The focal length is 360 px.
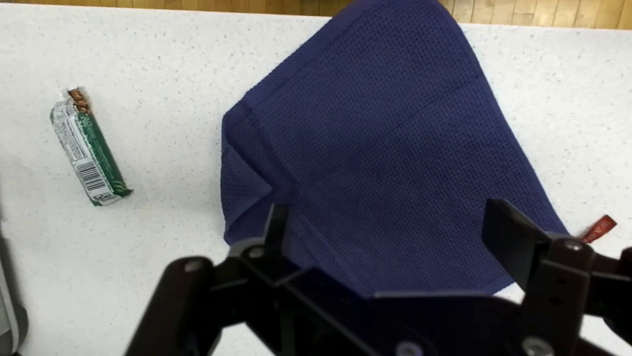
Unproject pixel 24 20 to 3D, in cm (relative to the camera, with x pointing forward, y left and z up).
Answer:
(38.4, 31.1, 16.8)

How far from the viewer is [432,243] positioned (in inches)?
15.90

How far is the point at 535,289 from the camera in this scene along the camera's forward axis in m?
0.089

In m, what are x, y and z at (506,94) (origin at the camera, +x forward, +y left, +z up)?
(0.349, -0.181, 0.080)

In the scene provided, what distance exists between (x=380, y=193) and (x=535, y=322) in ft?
1.054

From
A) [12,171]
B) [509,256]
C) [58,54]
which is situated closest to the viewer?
[509,256]

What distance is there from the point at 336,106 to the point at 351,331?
12.52 inches

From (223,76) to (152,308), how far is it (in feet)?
1.065

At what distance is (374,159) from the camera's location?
0.384 metres

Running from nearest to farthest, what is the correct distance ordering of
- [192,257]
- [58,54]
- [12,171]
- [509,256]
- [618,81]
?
[192,257], [509,256], [618,81], [58,54], [12,171]

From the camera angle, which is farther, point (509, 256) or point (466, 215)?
point (466, 215)

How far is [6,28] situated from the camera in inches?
15.41

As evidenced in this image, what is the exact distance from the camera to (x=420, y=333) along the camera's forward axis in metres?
0.080

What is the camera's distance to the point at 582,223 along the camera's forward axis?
1.228 feet

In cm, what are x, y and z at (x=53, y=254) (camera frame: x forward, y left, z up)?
(48.6, 35.6, -10.2)

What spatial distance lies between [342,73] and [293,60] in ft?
0.168

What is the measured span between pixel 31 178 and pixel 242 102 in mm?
299

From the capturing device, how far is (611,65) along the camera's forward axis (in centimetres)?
32.9

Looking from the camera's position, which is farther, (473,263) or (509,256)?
(473,263)

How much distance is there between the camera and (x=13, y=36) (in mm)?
393

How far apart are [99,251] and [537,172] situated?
528 mm

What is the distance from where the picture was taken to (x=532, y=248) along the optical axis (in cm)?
12.5

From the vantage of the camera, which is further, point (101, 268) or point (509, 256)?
point (101, 268)
